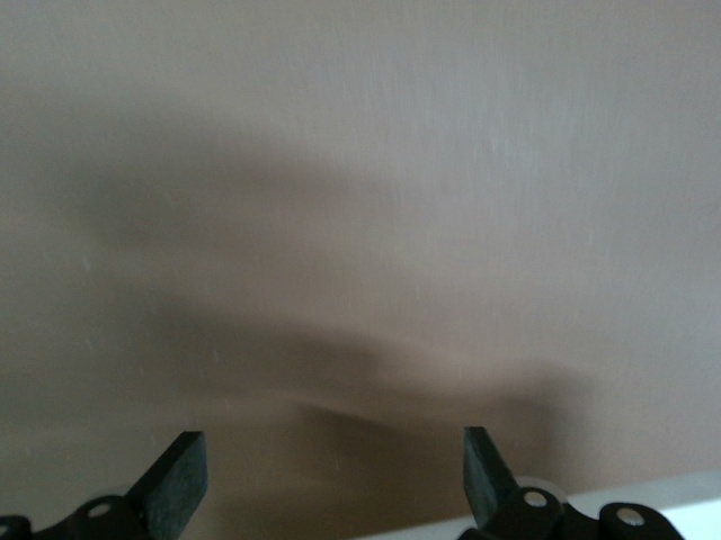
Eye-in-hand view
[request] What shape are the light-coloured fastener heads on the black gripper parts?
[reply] They look round or oval.
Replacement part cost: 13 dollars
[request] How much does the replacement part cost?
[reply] The replacement part costs 13 dollars.
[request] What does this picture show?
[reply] Two dark gripper fingers sit at the bottom of the view in front of a plain greyish-beige surface with blurry shadows across it, with a pale strip at the lower right.
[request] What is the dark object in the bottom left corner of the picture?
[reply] A gripper finger
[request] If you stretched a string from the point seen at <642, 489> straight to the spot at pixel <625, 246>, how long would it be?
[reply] Approximately 0.133 m.
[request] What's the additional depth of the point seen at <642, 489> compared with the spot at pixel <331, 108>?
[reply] The point seen at <642, 489> sits 0.065 m further back.
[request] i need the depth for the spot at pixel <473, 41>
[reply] Maybe 0.152 m.
